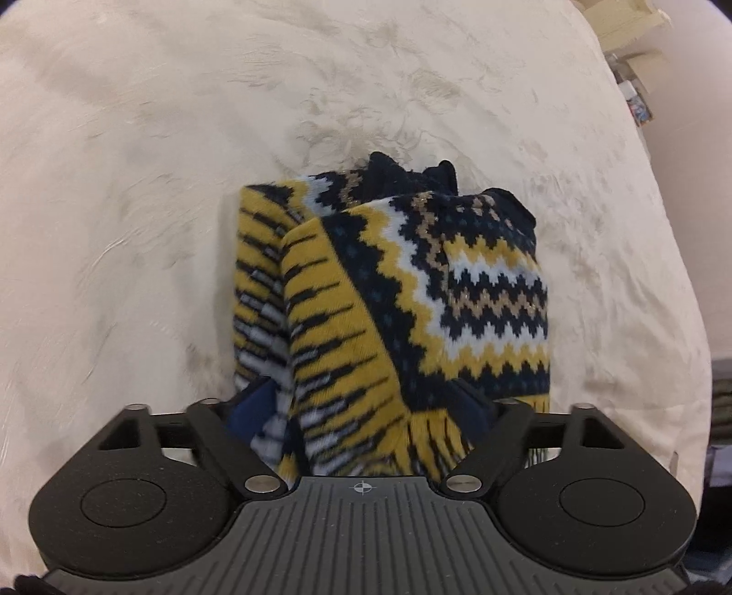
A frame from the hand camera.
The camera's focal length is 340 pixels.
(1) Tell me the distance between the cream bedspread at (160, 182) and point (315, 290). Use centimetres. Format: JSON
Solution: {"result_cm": 9.5}
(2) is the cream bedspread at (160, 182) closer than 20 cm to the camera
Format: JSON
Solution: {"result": true}
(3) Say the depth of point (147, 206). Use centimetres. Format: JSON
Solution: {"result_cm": 13.3}
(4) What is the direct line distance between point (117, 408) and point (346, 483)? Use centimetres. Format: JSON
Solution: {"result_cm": 12.0}
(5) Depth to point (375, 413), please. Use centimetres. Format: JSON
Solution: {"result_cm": 16.5}
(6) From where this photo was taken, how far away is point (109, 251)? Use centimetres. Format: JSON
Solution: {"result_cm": 12.3}
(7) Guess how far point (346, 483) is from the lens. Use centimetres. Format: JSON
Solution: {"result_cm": 6.2}
